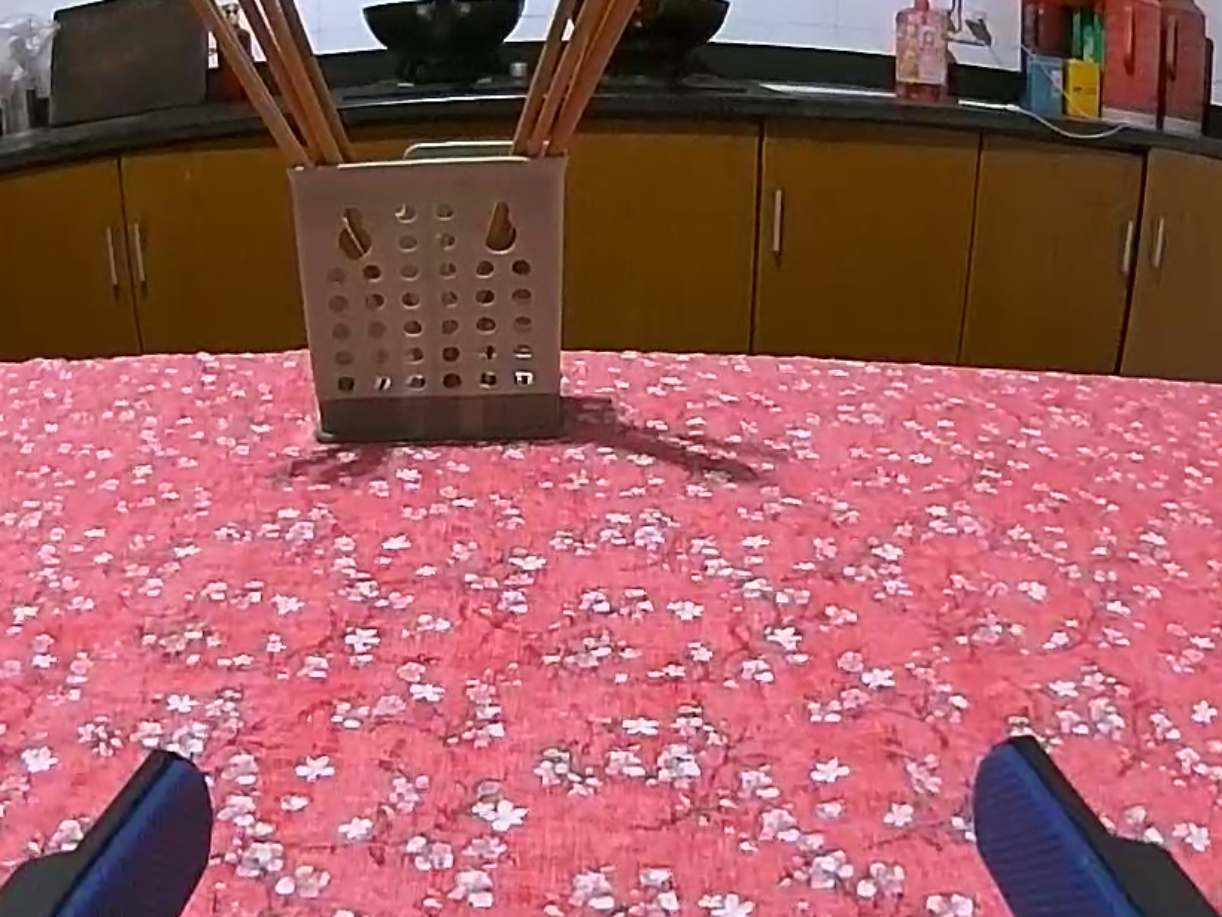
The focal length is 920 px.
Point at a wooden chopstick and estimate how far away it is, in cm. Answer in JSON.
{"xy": [203, 8], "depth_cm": 33.7}
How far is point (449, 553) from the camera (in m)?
0.362
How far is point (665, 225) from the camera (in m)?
1.539
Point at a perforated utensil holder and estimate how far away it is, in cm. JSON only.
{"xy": [426, 257], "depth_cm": 42.4}
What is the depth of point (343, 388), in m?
0.456
